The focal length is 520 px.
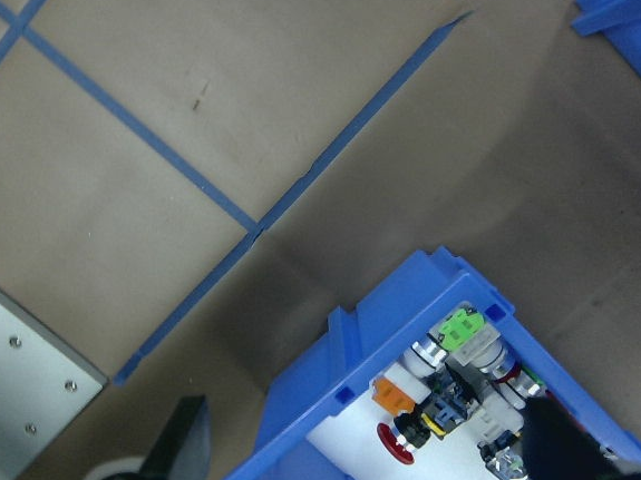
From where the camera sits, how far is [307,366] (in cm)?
39.3

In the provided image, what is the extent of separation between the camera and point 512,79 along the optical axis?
390 mm

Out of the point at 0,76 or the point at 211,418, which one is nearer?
the point at 0,76

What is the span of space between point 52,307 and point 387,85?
1.091 feet

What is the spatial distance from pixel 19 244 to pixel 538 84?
433 mm

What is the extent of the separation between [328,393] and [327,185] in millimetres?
173

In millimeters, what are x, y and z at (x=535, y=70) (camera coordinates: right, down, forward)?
(161, -127, 388)

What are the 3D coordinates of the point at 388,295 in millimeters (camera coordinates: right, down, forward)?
(50, 41, 380)

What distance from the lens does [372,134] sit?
1.314ft

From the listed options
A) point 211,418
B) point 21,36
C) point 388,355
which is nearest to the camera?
point 388,355

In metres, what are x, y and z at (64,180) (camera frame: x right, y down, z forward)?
(-0.207, -0.048, 0.413)

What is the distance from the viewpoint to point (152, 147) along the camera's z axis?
0.406m

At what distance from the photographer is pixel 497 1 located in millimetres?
379

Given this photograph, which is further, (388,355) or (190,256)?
(190,256)

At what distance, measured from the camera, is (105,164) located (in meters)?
0.410

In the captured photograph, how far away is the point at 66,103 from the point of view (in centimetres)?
40.1

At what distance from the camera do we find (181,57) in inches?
15.42

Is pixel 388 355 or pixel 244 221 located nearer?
pixel 388 355

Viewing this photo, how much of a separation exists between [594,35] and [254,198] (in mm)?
282

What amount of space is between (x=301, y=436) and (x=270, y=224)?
0.174 meters

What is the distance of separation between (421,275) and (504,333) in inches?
3.46

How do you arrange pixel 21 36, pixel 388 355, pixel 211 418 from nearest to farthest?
1. pixel 388 355
2. pixel 21 36
3. pixel 211 418

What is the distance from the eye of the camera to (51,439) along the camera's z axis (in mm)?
457
